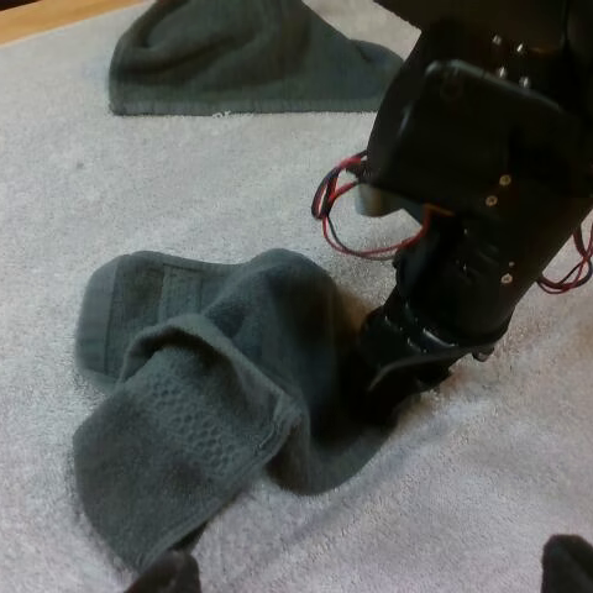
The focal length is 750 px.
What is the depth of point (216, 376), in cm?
38.5
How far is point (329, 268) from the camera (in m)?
0.502
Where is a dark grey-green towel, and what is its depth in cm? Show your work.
Position in the image: (193, 56)
Endpoints: (113, 57), (398, 57)
Span in the image = 398 - 113 = 285 px
Real span ~ 23.9 cm
Depth = focal length * real span / span in the image = 750 * 23.9 / 285 = 62.9 cm
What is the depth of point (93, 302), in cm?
44.2
